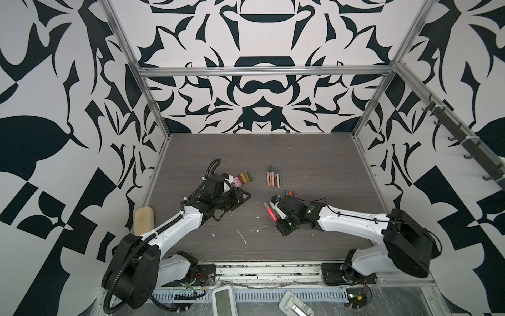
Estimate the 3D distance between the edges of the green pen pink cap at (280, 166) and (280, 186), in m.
0.116
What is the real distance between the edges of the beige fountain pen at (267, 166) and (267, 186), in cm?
11.7
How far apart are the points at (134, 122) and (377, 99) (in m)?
1.239
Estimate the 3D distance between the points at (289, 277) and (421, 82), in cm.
91.7
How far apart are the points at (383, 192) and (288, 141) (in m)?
0.577
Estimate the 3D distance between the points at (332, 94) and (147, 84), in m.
0.960
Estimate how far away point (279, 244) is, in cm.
82.7
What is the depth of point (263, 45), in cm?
88.3
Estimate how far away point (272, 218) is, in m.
0.857
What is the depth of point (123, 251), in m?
0.427
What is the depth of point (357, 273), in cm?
63.9
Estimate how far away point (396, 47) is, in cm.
89.3
